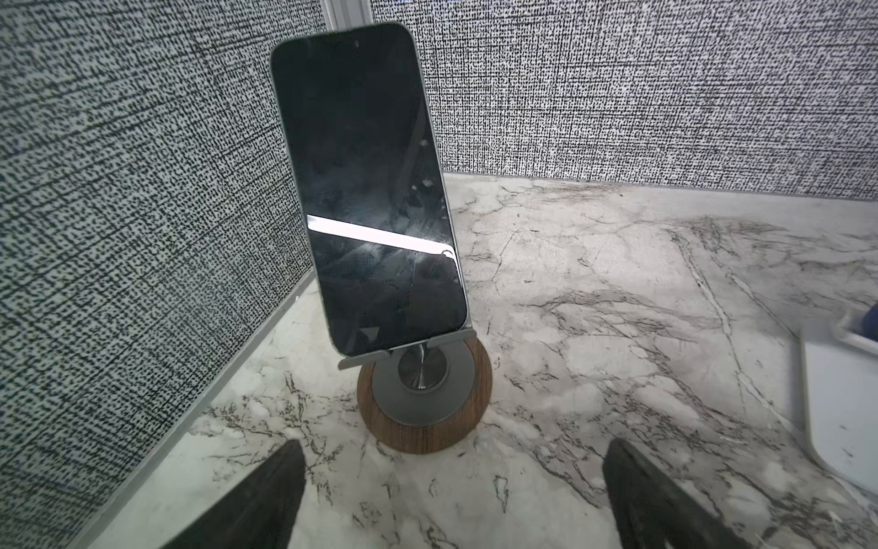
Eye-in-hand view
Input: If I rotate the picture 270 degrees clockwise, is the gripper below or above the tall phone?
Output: above
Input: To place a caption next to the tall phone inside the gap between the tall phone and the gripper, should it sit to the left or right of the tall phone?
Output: right
